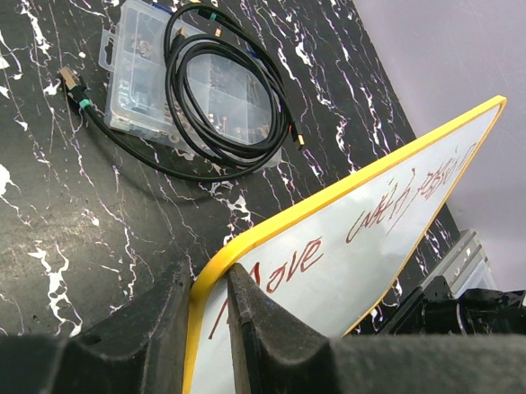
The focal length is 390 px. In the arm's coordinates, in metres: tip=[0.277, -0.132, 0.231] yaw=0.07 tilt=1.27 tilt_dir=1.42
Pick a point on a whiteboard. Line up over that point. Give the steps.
Whiteboard: pixel (325, 255)
Spot straight below the gripper: (207, 265)
Offset right in the image ≈ 0.090 m
Offset up in the image ≈ 0.019 m
Image right, in the arm's axes = (cos(yaw), sin(yaw)) = (cos(0.07), sin(0.07)) = (0.998, 0.070)
Image up, in the arm's axes = (-sin(yaw), cos(yaw)) = (-0.070, 0.998)
Move = offset right * image right + offset up * image up = 0.090 * (0.998, 0.070) + 0.019 * (-0.070, 0.998) = (0.088, 0.025) m
Goal = tip + move = (0.277, -0.132) + (0.088, 0.025) = (0.365, -0.107) m
Distance to move = sqrt(0.088^2 + 0.025^2) = 0.091 m
Lined up already (within 0.02 m)? 0.091 >= 0.02, so no
